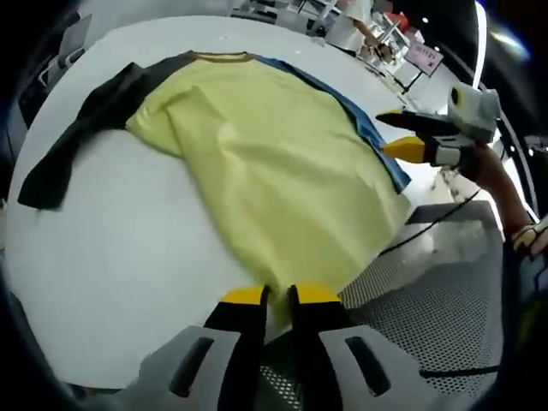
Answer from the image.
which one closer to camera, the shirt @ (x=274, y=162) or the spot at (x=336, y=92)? The shirt @ (x=274, y=162)
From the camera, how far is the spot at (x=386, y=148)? Approx. 16.3 cm
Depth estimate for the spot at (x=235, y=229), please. Approx. 13.3 cm
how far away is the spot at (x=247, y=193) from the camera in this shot Approx. 14.9 cm
